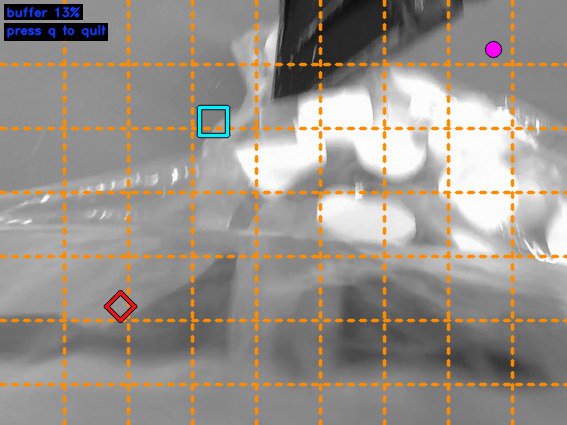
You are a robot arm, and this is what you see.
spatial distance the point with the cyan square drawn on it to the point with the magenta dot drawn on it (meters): 0.213
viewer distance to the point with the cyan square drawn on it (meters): 0.224
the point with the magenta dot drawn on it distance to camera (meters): 0.254
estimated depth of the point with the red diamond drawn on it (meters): 0.167
